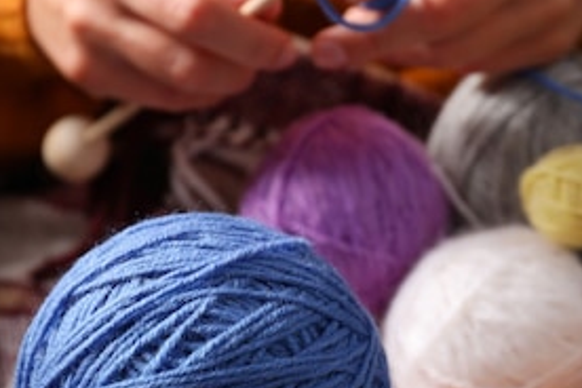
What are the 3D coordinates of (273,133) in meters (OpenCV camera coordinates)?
(-0.01, -0.03, 0.88)

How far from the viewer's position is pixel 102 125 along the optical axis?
0.83 metres

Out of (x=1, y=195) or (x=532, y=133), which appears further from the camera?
(x=1, y=195)

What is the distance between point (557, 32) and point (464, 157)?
0.08 meters

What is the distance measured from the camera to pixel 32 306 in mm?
852

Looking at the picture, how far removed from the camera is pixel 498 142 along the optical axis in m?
0.82

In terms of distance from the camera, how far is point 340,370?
0.60 meters

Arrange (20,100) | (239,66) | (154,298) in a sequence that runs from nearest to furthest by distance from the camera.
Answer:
1. (154,298)
2. (239,66)
3. (20,100)

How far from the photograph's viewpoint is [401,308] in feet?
2.58

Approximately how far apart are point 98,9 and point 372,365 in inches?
10.3

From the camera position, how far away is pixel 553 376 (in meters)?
0.74

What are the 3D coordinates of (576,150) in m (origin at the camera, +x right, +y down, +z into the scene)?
(0.15, -0.02, 0.79)

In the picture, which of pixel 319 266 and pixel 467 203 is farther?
pixel 467 203

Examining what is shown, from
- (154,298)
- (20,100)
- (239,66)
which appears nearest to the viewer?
(154,298)

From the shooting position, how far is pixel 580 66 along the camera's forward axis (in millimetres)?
828

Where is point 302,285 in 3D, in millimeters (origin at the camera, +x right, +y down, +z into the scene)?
(5, 36, 601)

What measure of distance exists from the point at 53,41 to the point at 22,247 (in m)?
0.14

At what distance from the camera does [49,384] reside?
597mm

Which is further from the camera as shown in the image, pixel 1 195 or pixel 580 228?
pixel 1 195

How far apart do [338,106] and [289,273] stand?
0.27 metres

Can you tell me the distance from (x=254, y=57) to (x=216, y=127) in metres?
0.13

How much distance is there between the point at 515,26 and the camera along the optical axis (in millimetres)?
791

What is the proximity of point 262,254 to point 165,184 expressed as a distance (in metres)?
0.30
